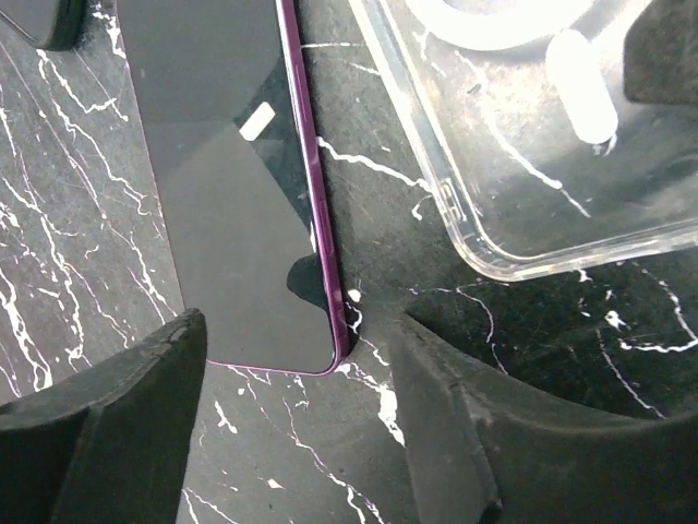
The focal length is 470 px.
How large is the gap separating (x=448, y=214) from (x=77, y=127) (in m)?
0.168

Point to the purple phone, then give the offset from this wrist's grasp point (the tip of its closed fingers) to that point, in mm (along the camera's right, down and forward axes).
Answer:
[220, 186], offset (-31, -47, 24)

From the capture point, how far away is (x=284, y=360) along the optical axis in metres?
0.178

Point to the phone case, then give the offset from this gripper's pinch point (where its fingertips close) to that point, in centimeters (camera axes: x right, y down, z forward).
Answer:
[248, 240], offset (-2.1, -2.7, 2.4)

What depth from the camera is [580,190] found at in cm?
12.3

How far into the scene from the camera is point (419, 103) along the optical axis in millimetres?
134

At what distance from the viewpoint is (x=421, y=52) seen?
13.1 centimetres

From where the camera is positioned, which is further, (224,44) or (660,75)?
(224,44)

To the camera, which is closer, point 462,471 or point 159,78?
point 462,471

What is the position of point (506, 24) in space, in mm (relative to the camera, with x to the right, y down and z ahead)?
(39, -59, 121)

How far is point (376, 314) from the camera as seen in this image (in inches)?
6.15

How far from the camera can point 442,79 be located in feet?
0.428

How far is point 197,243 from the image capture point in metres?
0.184

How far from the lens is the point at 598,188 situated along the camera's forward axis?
12.1 centimetres

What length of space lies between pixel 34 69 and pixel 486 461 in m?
0.242

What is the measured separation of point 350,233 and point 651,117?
0.083m

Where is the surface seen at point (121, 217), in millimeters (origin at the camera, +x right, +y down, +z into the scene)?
(-101, -20, 201)

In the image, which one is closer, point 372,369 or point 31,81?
point 372,369

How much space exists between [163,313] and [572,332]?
15.9 cm
